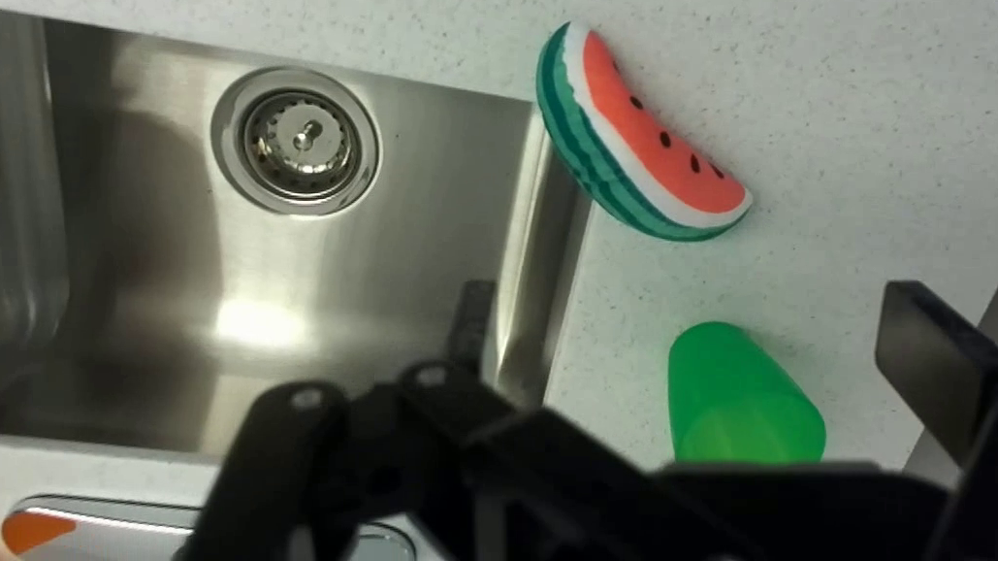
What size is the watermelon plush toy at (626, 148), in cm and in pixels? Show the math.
Physical size ≈ 12.0 cm
Endpoints: (540, 60), (712, 237)
Size in the image = √((712 − 540)² + (237 − 60)²) = 247 px
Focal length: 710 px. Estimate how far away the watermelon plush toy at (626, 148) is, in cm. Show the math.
Depth = focal length × physical size / size in the image = 710 × 12.0 / 247 = 34.5 cm
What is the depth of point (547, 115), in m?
0.333
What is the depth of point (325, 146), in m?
0.547
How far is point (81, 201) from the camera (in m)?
0.526
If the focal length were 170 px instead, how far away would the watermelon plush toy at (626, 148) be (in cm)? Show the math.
Depth = focal length × physical size / size in the image = 170 × 12.0 / 247 = 8.3 cm
